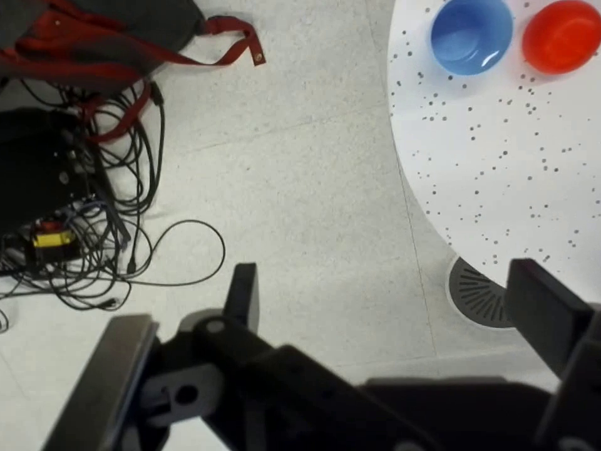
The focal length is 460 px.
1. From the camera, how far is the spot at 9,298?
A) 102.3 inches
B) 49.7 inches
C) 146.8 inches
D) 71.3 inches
B) 49.7 inches
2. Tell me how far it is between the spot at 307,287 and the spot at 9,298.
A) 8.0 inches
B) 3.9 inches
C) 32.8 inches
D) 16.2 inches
C) 32.8 inches
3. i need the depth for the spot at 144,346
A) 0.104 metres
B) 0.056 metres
A) 0.104 metres
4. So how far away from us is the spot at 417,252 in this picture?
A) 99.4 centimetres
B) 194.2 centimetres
A) 99.4 centimetres
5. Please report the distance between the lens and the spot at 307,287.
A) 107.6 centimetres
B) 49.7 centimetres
A) 107.6 centimetres
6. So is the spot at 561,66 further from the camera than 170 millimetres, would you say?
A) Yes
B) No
A) Yes
